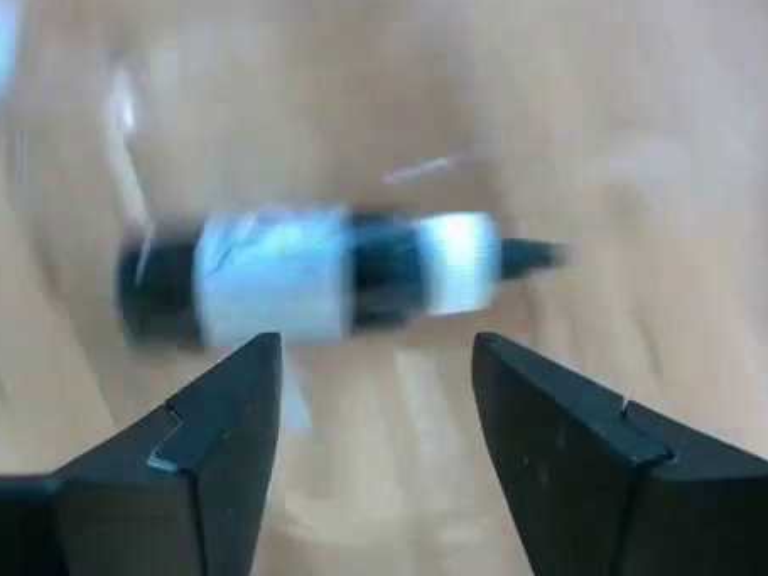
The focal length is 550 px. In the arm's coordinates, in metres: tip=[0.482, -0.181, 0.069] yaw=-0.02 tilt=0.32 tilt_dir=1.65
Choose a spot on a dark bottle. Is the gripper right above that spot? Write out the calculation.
Dark bottle: at (323, 274)
Going straight down, the gripper lands at: (380, 331)
Offset right in the picture: about -0.016 m
Offset up in the picture: about 0.017 m
Picture right, in the arm's axes = (cos(yaw), sin(yaw)) = (cos(-0.02), sin(-0.02)) = (1.000, -0.020)
Picture up, in the arm's axes = (-sin(yaw), cos(yaw)) = (0.020, 1.000)
Move = offset right * picture right + offset up * picture up = -0.016 * (1.000, -0.020) + 0.017 * (0.020, 1.000) = (-0.016, 0.017) m
Goal = tip + move = (0.482, -0.181) + (-0.016, 0.017) = (0.466, -0.164) m
Distance to move = sqrt((-0.016)^2 + 0.017^2) = 0.023 m
Lined up (within 0.02 m)? 0.023 >= 0.02, so no
